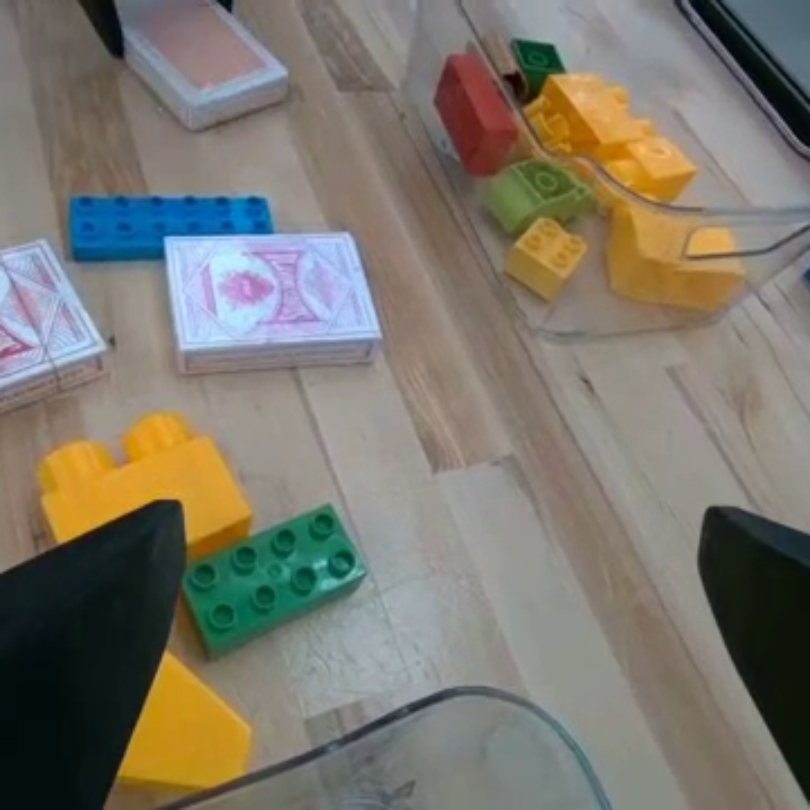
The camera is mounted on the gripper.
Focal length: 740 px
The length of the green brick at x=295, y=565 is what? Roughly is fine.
64 millimeters
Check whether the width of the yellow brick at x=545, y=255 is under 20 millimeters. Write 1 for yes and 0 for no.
0
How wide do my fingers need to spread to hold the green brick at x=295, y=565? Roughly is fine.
33 millimeters
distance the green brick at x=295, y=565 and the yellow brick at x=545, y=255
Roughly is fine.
201 millimeters
